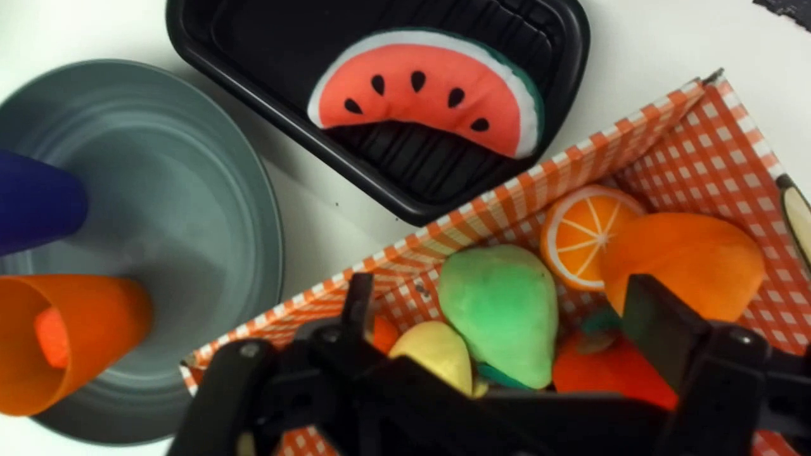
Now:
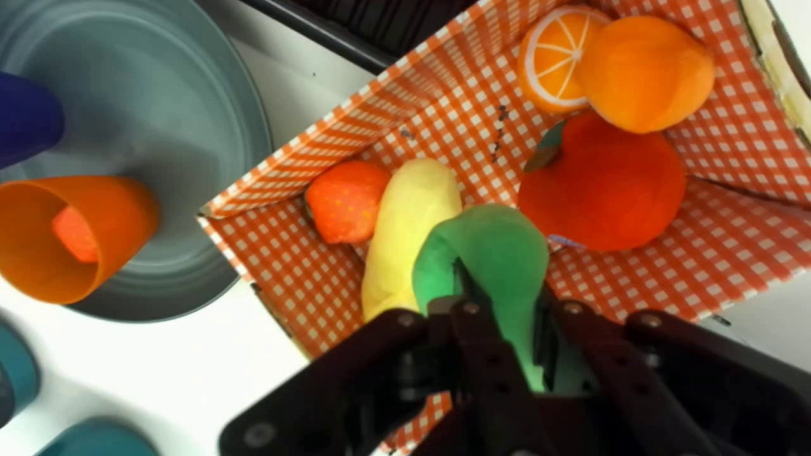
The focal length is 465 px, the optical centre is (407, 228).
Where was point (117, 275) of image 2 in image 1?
[92, 383]
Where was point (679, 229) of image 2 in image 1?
hidden
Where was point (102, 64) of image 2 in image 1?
[138, 169]
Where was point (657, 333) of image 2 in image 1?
on the gripper
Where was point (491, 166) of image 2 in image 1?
hidden
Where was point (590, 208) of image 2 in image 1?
hidden
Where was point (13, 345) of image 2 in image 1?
out of view
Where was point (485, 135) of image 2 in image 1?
hidden
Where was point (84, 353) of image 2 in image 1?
out of view
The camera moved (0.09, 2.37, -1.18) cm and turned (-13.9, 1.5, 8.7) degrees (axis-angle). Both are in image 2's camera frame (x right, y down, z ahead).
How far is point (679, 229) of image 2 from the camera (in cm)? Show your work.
Match in image 1: hidden, so can't triangulate
Depth ≈ 24.6 cm
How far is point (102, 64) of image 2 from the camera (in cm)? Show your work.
Match in image 1: (138, 169)
Lens distortion: small
Without the rotation = (138, 169) rotated by (13.9, -1.5, -8.7) degrees = (92, 94)
Parallax in y = 94 - 64 = 30 px
Pixels from centre = 94 - 228 = -134 px
Depth = (focal length × move down - pixels from centre × move ahead) / parallax = (465 × 2.37 - (-134) × (-1.18)) / 30 = (1102.05 - 158.12) / 30 = 943.93 / 30 = 31.5 cm
